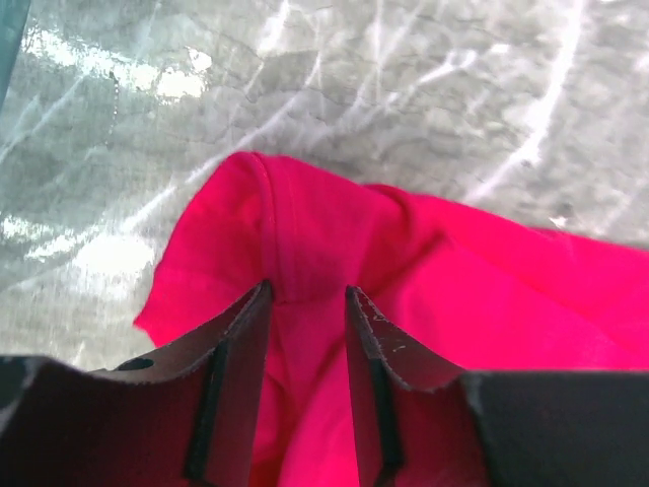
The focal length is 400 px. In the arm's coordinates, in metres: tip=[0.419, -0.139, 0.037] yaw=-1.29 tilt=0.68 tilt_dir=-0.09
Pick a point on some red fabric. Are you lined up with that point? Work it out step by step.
Red fabric: at (497, 293)
Where the gripper would land if lowered vertically: (305, 290)
Offset right in the picture: about 0.088 m
Offset up in the picture: about -0.011 m
Picture right, in the arm's axes = (cos(yaw), sin(yaw)) = (cos(-1.29), sin(-1.29)) = (0.277, -0.961)
Picture up, in the arm's axes = (-sin(yaw), cos(yaw)) = (0.961, 0.277)
Move = offset right * picture right + offset up * picture up = 0.088 * (0.277, -0.961) + (-0.011) * (0.961, 0.277) = (0.014, -0.088) m
Goal = tip + move = (0.419, -0.139) + (0.014, -0.088) = (0.433, -0.227) m
Length of the move = sqrt(0.014^2 + (-0.088)^2) = 0.089 m
Lined up (within 0.02 m)? 0.089 >= 0.02, so no
